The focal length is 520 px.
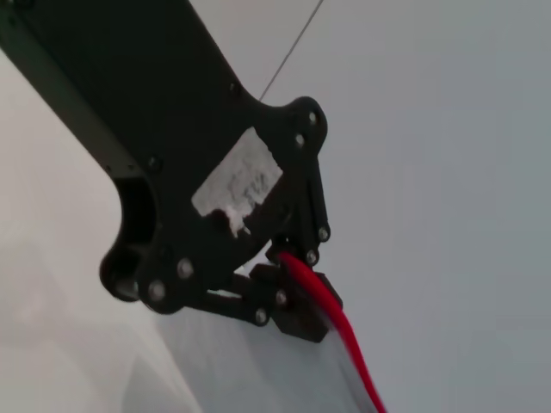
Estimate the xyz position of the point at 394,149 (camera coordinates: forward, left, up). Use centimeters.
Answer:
(43.3, -9.4, 4.9)

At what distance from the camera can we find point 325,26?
0.520 m

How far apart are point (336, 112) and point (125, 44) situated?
1.209 ft

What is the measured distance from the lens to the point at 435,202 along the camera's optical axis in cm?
39.9

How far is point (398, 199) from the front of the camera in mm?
419

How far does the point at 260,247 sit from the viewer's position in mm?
168

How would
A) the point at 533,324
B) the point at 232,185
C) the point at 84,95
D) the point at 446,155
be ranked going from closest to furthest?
the point at 84,95 < the point at 232,185 < the point at 533,324 < the point at 446,155

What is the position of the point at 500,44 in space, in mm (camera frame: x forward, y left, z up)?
(388, -161, 121)

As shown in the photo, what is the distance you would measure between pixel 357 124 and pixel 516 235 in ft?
0.561

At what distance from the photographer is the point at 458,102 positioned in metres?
0.402

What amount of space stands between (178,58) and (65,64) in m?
0.030

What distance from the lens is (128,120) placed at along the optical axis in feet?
0.444

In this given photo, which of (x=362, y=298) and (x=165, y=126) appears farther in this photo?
(x=362, y=298)

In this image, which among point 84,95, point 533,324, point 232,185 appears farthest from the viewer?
point 533,324

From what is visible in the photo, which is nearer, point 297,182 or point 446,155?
point 297,182

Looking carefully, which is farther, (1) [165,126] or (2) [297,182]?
(2) [297,182]

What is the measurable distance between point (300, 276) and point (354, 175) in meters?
0.280

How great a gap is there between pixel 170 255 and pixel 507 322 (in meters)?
0.279

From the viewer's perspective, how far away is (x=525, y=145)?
363 mm

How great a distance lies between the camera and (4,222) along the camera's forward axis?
0.355 meters

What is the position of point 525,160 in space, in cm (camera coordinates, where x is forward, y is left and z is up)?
(36.2, -16.8, 3.3)

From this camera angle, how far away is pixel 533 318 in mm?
342

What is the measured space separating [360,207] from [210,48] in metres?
0.304
